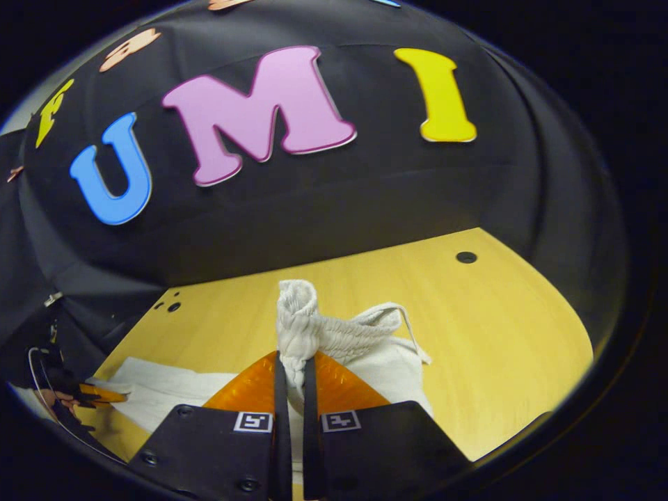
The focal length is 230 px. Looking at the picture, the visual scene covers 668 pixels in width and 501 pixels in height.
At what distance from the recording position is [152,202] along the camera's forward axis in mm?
407

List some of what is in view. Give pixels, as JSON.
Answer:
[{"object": "gathered elastic waist", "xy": [301, 328]}]

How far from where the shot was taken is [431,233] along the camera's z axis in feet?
1.956

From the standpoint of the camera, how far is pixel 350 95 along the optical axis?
356 millimetres

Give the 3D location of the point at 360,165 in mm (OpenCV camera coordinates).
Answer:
(65, -210, 454)

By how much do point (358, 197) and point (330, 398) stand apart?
478mm

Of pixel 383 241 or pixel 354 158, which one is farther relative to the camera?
pixel 383 241

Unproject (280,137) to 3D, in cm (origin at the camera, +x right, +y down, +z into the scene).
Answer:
(-9.8, -26.5, 39.3)

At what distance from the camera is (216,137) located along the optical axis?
36.3 cm

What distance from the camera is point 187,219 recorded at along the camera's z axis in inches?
18.15

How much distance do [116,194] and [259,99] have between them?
1.503 feet

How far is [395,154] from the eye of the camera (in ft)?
1.461

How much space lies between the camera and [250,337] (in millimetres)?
383

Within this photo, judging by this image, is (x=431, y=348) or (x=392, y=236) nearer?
(x=431, y=348)

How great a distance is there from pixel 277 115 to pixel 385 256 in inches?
17.90

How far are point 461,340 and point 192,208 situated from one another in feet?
2.063

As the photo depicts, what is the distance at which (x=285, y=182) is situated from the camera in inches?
17.95

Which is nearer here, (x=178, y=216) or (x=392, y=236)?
(x=178, y=216)
